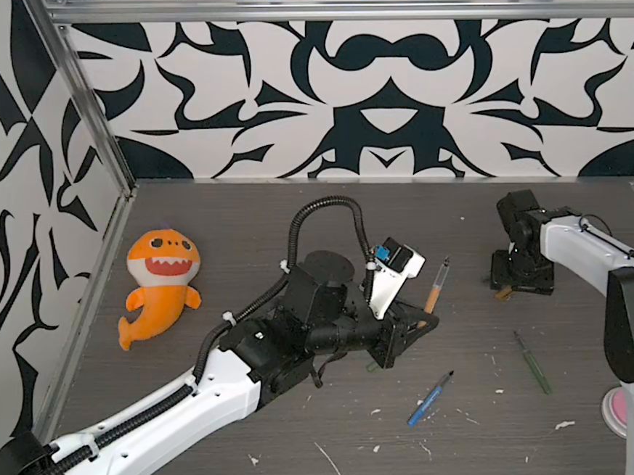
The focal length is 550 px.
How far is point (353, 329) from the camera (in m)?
0.642
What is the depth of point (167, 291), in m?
0.984
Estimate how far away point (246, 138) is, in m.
1.203
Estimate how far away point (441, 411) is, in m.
0.902
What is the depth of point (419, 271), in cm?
66.8
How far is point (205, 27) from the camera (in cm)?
100.9
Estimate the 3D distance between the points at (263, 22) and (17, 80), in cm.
42.2
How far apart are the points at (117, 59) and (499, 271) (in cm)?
82.3
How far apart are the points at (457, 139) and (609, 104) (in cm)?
31.9
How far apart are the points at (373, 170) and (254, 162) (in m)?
0.273
